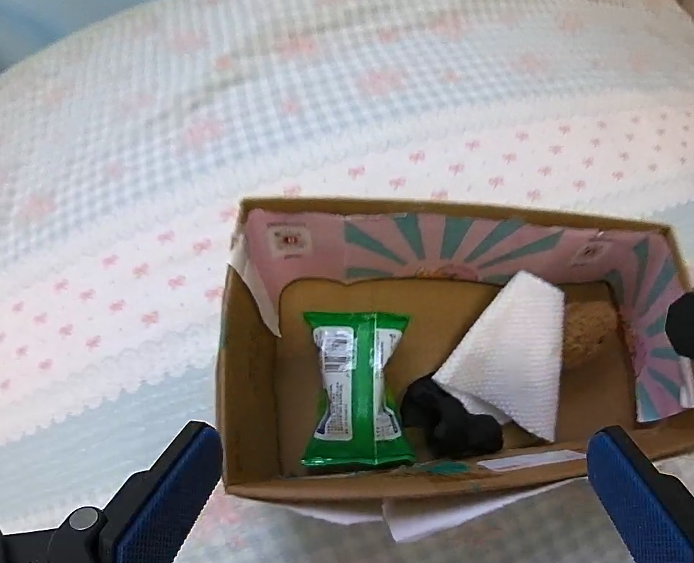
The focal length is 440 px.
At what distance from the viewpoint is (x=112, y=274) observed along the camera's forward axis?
371mm

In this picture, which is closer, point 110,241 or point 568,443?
point 568,443

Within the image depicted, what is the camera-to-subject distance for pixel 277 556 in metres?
0.273

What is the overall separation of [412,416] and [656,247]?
239mm

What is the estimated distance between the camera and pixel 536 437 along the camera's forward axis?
0.961 ft

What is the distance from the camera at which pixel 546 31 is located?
522 mm

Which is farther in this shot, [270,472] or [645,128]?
[645,128]

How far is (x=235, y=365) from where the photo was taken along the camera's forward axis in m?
0.246

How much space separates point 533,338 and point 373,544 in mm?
194

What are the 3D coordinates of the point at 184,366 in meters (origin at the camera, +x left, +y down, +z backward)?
(0.135, 0.067, -0.336)

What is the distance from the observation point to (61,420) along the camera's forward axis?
12.25 inches

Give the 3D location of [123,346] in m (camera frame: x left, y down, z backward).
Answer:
(0.197, 0.052, -0.342)

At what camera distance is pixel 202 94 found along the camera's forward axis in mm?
464

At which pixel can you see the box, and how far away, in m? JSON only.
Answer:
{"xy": [336, 487], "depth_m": 0.215}

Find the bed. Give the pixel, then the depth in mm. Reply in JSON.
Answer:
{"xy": [53, 296], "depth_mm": 361}

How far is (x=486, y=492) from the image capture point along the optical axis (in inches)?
8.22

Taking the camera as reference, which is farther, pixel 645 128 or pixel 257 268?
pixel 645 128

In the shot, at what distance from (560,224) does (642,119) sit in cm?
36.1

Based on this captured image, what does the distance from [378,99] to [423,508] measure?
0.409 meters
